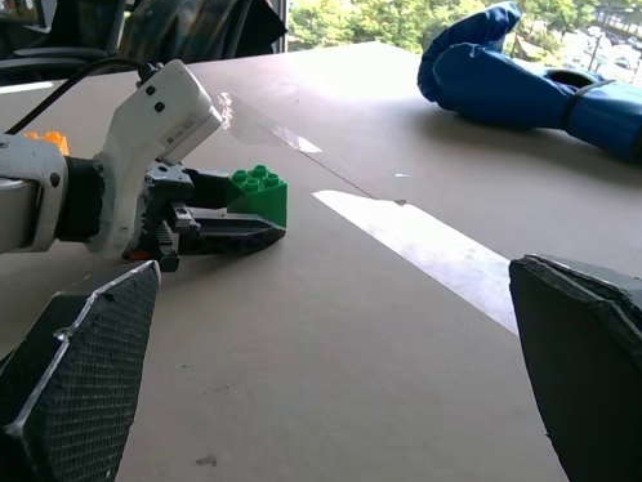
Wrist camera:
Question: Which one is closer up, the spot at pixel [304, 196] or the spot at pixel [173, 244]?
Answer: the spot at pixel [173, 244]

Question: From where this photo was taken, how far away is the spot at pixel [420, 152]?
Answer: 49.3 cm

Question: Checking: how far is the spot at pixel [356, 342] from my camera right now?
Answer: 27.4 cm

